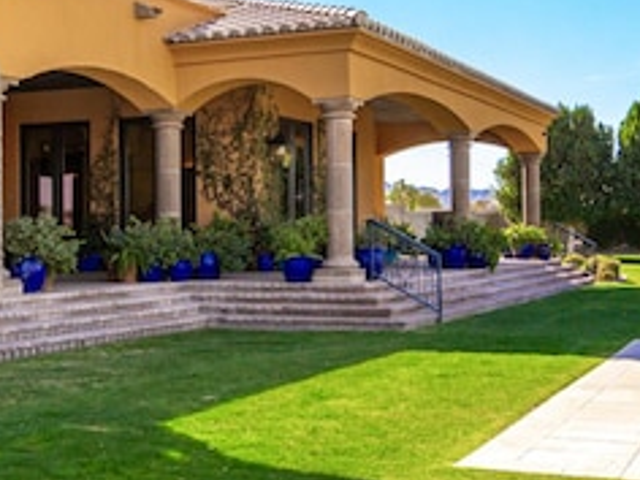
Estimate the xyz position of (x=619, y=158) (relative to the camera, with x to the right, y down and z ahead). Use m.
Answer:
(11.23, -3.07, 39.97)

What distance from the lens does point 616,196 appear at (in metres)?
40.0

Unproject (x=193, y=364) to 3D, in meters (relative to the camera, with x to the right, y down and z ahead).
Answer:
(-1.27, 1.25, 10.48)

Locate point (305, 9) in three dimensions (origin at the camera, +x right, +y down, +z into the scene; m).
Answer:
(-0.26, -3.83, 17.43)

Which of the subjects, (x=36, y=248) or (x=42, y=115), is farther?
(x=42, y=115)

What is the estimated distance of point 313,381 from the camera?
944 cm

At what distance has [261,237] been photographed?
18660mm

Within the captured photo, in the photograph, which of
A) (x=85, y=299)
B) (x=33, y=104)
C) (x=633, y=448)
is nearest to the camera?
(x=633, y=448)

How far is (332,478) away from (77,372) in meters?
4.80

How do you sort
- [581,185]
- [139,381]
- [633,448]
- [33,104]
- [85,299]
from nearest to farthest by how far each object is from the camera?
1. [633,448]
2. [139,381]
3. [85,299]
4. [33,104]
5. [581,185]

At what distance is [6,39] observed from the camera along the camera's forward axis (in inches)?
525

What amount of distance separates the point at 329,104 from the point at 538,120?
12.1m

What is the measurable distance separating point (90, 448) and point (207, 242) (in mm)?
10146

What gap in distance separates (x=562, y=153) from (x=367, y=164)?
1682 centimetres

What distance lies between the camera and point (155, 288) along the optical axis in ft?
48.9

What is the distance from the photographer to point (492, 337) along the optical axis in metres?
13.0

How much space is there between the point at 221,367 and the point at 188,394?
164 cm

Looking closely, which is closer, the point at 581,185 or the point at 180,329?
the point at 180,329

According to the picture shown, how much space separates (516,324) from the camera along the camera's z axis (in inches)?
581

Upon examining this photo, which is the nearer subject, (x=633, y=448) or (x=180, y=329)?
(x=633, y=448)

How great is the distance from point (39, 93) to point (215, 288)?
6.57m

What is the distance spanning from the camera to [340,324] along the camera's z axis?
14.1 meters

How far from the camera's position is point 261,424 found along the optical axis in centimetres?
735
